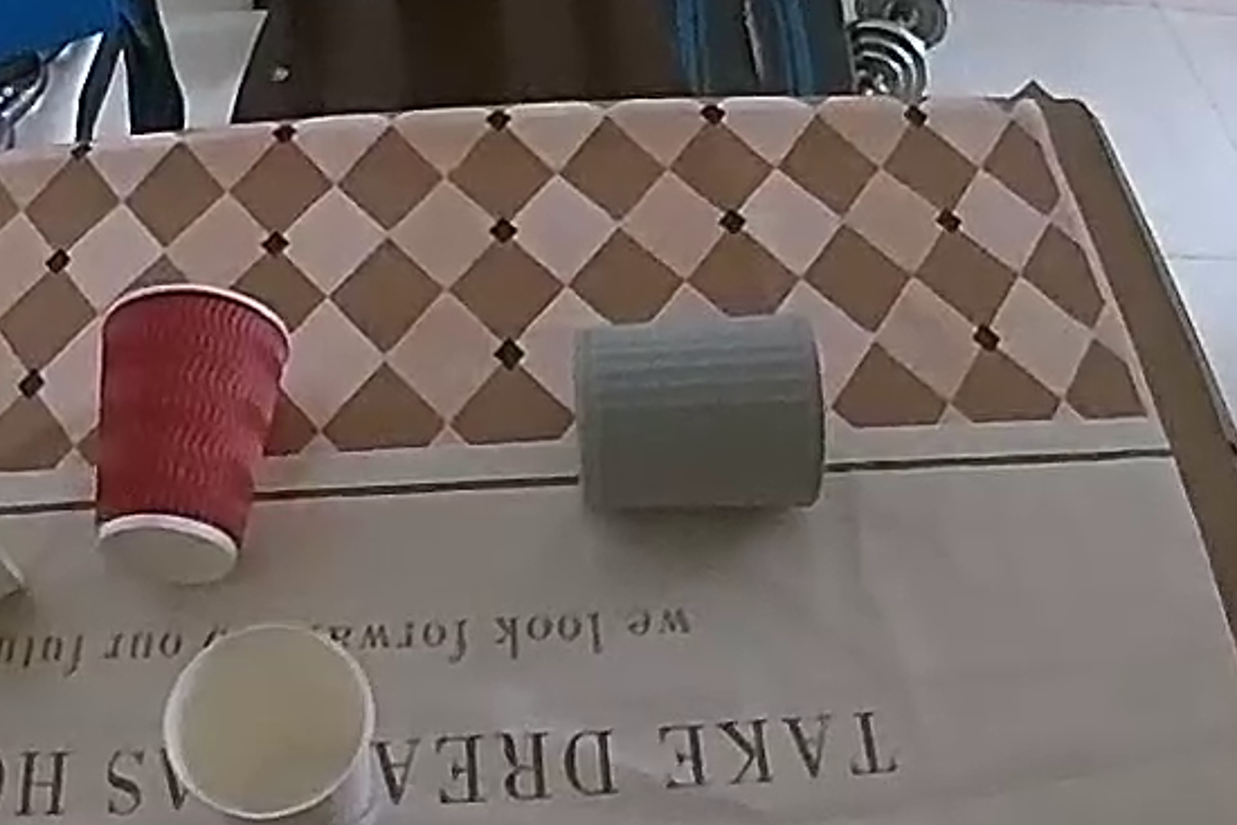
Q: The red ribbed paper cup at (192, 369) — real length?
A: 0.127 m.
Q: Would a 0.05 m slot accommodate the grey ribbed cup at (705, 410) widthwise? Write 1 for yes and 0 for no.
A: 0
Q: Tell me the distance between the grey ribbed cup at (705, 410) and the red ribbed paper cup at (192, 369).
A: 0.218 m.
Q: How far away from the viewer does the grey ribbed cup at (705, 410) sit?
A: 0.569 m.
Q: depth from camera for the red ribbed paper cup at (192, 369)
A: 0.574 m.
